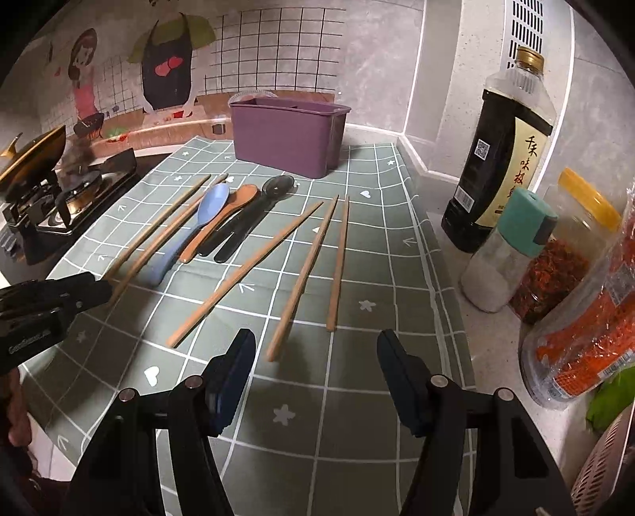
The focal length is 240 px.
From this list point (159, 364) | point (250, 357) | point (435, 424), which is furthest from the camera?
point (159, 364)

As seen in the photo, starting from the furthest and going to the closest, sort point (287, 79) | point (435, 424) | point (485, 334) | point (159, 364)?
point (287, 79) > point (485, 334) > point (159, 364) > point (435, 424)

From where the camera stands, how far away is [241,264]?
0.218 meters

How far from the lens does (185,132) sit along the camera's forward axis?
0.450m

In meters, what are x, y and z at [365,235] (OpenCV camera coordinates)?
(0.054, -0.037, 0.262)

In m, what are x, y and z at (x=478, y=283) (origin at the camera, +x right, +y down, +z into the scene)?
(0.152, 0.013, 0.193)

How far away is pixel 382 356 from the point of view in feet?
0.338

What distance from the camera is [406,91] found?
354mm

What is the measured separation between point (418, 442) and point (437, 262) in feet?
0.551

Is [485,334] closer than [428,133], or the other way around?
[485,334]

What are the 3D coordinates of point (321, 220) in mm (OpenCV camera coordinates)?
(6, -56, 275)

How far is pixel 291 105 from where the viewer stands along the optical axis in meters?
0.348

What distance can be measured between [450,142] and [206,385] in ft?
1.134

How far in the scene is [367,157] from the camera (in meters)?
0.406

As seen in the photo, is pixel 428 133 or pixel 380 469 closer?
pixel 380 469

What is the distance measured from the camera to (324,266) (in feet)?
0.730

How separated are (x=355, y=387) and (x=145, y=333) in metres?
0.166

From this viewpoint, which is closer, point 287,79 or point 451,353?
point 451,353

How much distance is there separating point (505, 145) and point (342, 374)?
256mm

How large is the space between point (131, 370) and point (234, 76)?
529 millimetres

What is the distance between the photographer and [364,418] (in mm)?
131

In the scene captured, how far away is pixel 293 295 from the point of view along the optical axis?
0.635 ft

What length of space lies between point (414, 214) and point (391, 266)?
0.302 feet
